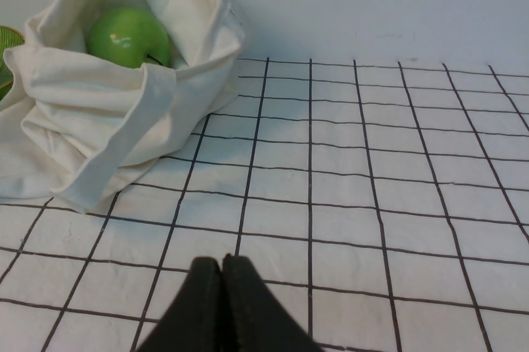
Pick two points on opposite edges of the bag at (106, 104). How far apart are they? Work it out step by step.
Actual size: about 14.9 cm
Endpoints: (24, 29), (162, 155)
Apparent size = sqrt((162 - 24)^2 + (155 - 29)^2) = 187 px
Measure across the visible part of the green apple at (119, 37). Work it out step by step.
Actual size: about 7.5 cm
Endpoints: (88, 37), (168, 37)
Apparent size = 168 - 88 = 80 px
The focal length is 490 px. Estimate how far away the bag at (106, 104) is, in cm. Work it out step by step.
Distance = focal length * actual size / apparent size = 490 * 14.9 / 187 = 39.0 cm
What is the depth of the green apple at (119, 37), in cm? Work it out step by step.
Distance = focal length * actual size / apparent size = 490 * 7.5 / 80 = 45.9 cm
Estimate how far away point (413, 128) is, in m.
0.438
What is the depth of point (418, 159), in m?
0.402
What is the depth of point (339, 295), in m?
0.295
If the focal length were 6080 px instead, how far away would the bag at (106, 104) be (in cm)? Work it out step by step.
Distance = focal length * actual size / apparent size = 6080 * 14.9 / 187 = 484.4 cm
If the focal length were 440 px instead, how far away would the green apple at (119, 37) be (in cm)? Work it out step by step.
Distance = focal length * actual size / apparent size = 440 * 7.5 / 80 = 41.2 cm
